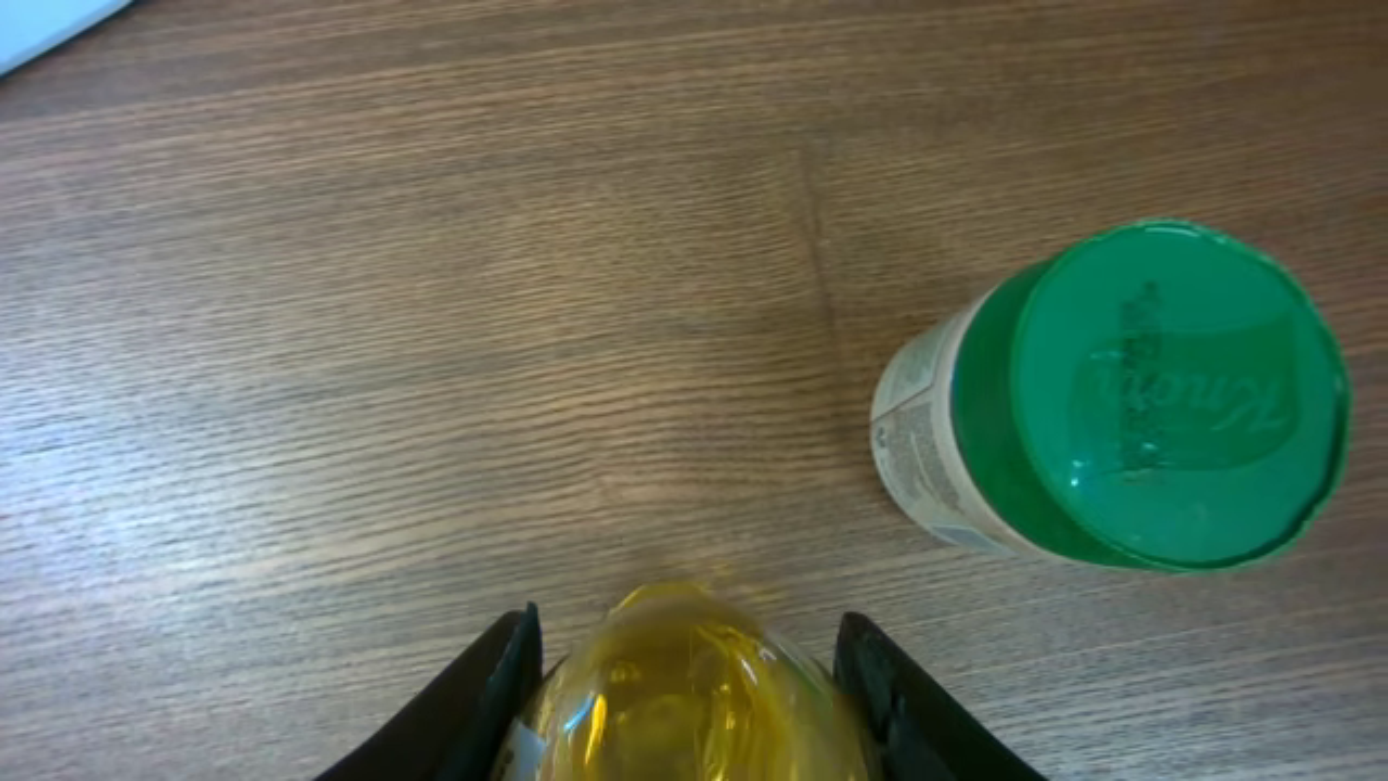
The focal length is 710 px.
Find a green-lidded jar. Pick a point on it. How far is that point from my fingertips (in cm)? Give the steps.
Where the fingertips would meet: pixel (685, 647), depth ≈ 9.5 cm
Green-lidded jar: pixel (1111, 415), depth ≈ 12.6 cm
Ahead = object depth - fingertip depth = 12.6 - 9.5 = 3.1 cm
Right of the fingertips ≈ 7.7 cm
Down from the fingertips ≈ -3.0 cm
Distance = √(ahead² + right² + down²) = √(3.1² + 7.7² + (-3.0)²) = 8.8 cm
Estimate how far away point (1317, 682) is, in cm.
20.4
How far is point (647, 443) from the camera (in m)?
0.20
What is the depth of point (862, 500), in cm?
20.5
